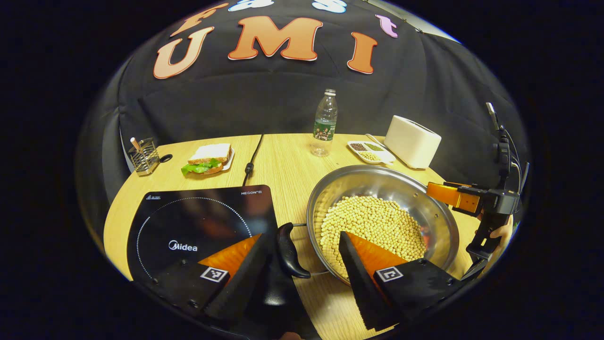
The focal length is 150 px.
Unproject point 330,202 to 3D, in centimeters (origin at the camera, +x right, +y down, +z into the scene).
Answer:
(4.6, 5.6, 24.2)

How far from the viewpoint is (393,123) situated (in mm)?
501

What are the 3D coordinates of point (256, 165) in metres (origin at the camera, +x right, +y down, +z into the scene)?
(-0.107, -0.020, 0.339)

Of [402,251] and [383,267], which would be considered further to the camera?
[402,251]

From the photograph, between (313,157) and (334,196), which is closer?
(334,196)

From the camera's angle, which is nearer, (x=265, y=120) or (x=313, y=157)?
(x=313, y=157)

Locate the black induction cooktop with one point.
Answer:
(188, 222)

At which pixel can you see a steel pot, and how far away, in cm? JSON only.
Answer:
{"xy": [415, 188], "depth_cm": 24.1}

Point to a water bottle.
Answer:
(324, 123)

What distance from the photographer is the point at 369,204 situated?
260 mm

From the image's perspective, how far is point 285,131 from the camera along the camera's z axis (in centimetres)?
61.7

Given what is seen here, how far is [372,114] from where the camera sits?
26.23 inches

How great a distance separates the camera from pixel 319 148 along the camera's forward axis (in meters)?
0.39

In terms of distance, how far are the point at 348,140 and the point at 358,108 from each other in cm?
24.4

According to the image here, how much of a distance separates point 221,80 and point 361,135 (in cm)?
66.4

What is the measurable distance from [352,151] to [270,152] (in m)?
0.26

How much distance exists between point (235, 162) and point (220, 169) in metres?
0.05

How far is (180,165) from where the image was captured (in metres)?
0.30

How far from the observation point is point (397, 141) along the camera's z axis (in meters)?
0.49

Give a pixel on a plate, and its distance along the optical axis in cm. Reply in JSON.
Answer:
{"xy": [229, 161], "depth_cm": 33.5}

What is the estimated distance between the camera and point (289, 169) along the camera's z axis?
13.28 inches

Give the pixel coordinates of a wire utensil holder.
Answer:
(143, 157)
